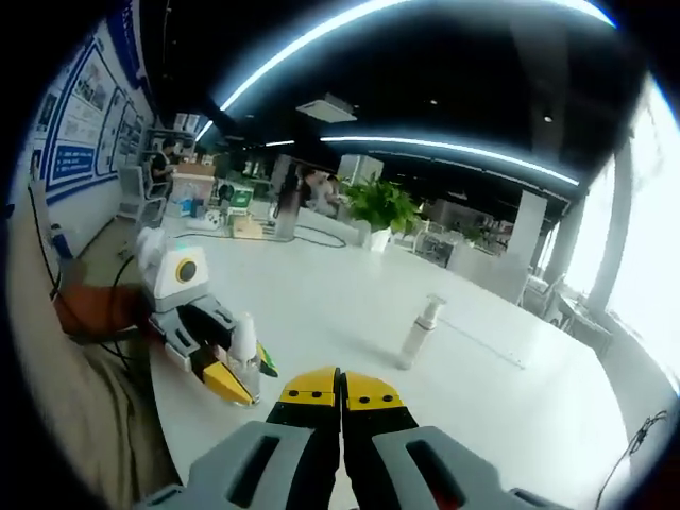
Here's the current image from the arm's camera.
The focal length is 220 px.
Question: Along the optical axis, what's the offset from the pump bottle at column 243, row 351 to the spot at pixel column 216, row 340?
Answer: approx. 43 millimetres

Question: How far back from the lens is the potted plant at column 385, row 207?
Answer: approx. 908 millimetres

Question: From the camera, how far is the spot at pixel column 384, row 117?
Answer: approx. 3370 millimetres

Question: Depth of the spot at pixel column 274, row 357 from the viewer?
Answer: approx. 270 millimetres

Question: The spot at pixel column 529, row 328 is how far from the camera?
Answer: approx. 597 millimetres

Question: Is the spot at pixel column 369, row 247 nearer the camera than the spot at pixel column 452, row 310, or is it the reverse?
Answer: the spot at pixel column 452, row 310

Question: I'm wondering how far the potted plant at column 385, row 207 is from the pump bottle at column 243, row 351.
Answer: approx. 836 millimetres

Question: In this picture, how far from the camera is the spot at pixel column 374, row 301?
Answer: approx. 535 millimetres

